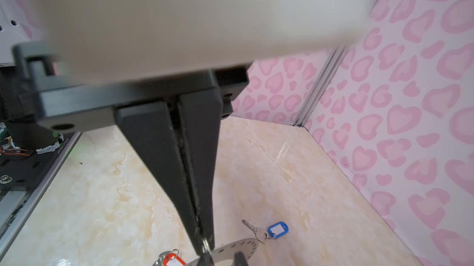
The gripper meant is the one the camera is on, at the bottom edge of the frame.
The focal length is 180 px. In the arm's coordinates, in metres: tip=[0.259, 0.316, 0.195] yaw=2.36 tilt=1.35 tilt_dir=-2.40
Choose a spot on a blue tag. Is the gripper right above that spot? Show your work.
Blue tag: at (277, 229)
Spot straight below the gripper: below the image
Offset right in the image ≈ 0.159 m
Offset up in the image ≈ 0.145 m
Image right, in the arm's axes = (cos(yaw), sin(yaw)) = (cos(2.36), sin(2.36)) = (-0.710, 0.704)
Image up, in the arm's axes = (-sin(yaw), cos(yaw)) = (-0.704, -0.710)
Move = offset right · image right + offset up · image up = 0.159 · (-0.710, 0.704) + 0.145 · (-0.704, -0.710) = (-0.215, 0.009) m
Goal = tip + move = (0.259, 0.316) + (-0.215, 0.009) = (0.044, 0.325) m
Length of the move = √((-0.215)² + 0.009²) = 0.215 m
Lined up (within 0.02 m)? 0.215 ≥ 0.02, so no
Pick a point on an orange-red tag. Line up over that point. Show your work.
Orange-red tag: at (171, 264)
Spot straight below the gripper: below the image
Offset right in the image ≈ -0.022 m
Offset up in the image ≈ 0.069 m
Image right, in the arm's axes = (cos(yaw), sin(yaw)) = (cos(2.36), sin(2.36)) = (-0.710, 0.704)
Image up, in the arm's axes = (-sin(yaw), cos(yaw)) = (-0.704, -0.710)
Move = offset right · image right + offset up · image up = -0.022 · (-0.710, 0.704) + 0.069 · (-0.704, -0.710) = (-0.033, -0.064) m
Goal = tip + move = (0.259, 0.316) + (-0.033, -0.064) = (0.226, 0.252) m
Length of the move = √((-0.033)² + (-0.064)²) = 0.072 m
Already lined up (within 0.02 m)? 0.072 ≥ 0.02, so no
